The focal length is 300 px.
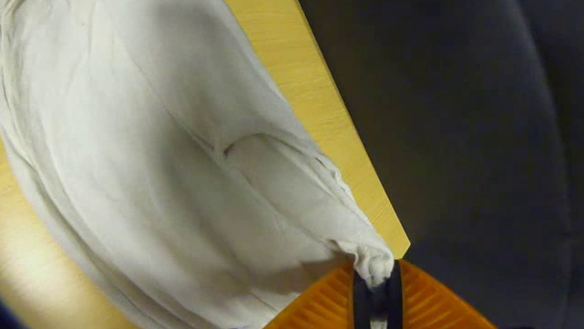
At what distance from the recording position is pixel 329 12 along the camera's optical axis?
0.338 meters

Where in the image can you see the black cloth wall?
(513,71)

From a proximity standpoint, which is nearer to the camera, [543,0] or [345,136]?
[543,0]

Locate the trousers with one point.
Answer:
[112,107]

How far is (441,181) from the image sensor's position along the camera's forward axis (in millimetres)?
371

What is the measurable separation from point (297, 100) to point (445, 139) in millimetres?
194

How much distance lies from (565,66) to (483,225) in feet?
0.940

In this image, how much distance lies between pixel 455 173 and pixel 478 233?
13.1cm

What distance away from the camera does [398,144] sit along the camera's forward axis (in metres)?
0.388

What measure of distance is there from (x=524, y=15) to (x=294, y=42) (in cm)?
27.5

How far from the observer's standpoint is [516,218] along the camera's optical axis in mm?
307

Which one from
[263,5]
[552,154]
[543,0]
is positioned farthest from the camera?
[263,5]

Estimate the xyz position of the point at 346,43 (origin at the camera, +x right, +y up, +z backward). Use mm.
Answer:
(66, 180, -349)

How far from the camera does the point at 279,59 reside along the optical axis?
0.329 meters

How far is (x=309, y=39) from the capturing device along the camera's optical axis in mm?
366

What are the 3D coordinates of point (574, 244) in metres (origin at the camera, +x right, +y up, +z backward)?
(0.371, -0.148, -0.248)

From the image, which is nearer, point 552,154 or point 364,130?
point 552,154

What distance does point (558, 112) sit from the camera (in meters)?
0.199

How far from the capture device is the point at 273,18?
327 mm
